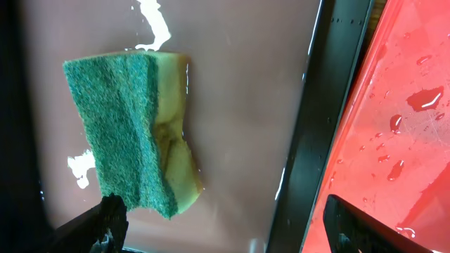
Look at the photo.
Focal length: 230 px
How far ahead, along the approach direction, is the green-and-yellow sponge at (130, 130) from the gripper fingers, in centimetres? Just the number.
4.1
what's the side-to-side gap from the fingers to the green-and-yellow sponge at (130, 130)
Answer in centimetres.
left: 5.1
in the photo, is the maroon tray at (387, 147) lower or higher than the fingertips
higher
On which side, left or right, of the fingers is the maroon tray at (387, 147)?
right
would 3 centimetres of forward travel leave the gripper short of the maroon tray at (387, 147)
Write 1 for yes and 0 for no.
1
